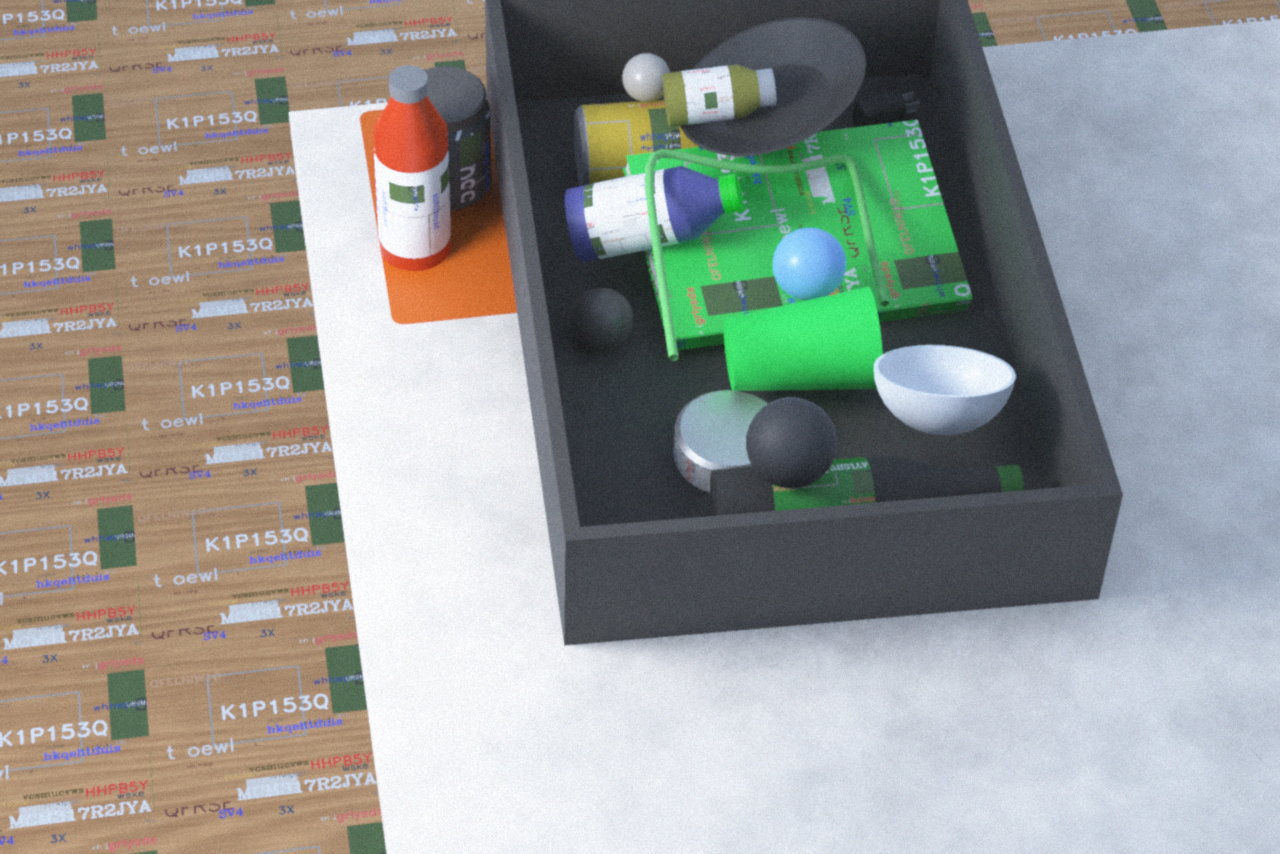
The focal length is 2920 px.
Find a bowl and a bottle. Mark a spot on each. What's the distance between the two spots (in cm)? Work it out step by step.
Bowl: at (943, 387), depth ≈ 224.0 cm
Bottle: at (412, 175), depth ≈ 229.9 cm
Difference in the image plane ≈ 44.5 cm
Depth difference = 229.9 - 224.0 = 5.9 cm
Straight-line distance = sqrt(difference in the image plane^2 + depth difference^2) = sqrt(44.5^2 + 5.9^2) = 44.9 cm
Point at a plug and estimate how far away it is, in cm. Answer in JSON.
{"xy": [883, 109], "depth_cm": 247.9}
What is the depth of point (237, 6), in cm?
388.5
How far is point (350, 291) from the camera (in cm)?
236.2
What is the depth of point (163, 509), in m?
3.301
